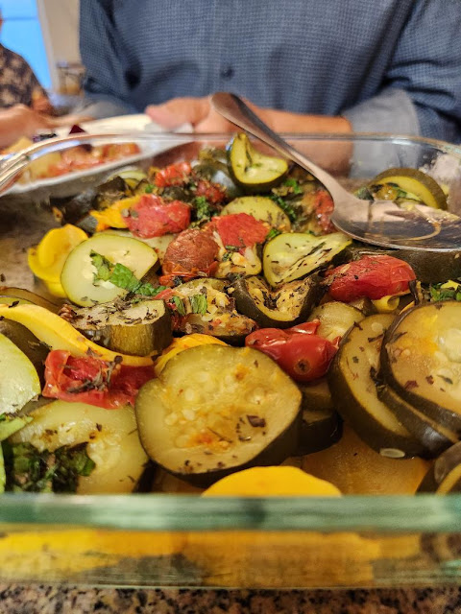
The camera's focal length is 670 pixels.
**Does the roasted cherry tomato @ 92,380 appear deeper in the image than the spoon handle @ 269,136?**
No

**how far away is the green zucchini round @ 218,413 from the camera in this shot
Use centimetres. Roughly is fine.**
21

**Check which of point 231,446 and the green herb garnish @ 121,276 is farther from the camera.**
green herb garnish @ 121,276

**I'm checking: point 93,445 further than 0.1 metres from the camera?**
Yes

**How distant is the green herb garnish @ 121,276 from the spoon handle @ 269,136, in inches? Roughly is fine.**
5

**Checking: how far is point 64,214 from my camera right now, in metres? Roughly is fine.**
0.34

